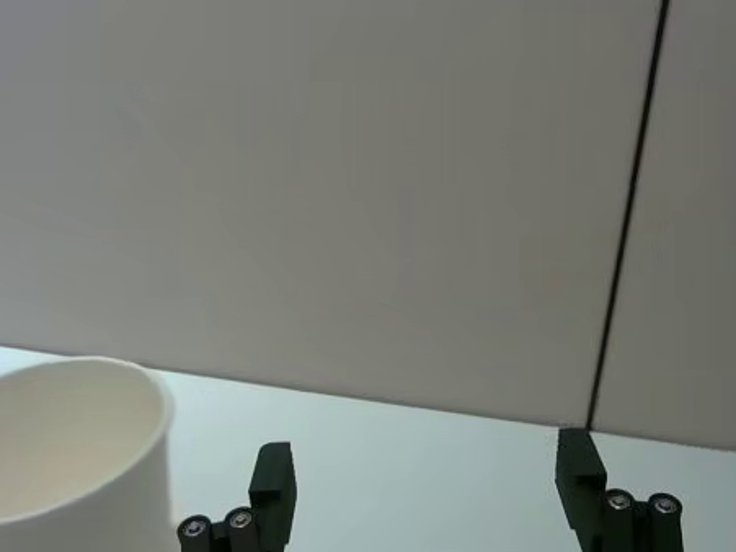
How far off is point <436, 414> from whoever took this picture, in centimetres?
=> 41.1 centimetres.
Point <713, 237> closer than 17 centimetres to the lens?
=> No.
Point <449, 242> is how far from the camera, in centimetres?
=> 37.0 centimetres.
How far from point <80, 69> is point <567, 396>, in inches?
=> 13.9 inches.
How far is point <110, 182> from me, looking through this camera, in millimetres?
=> 416 millimetres.
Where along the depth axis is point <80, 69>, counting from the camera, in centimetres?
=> 38.1 centimetres.
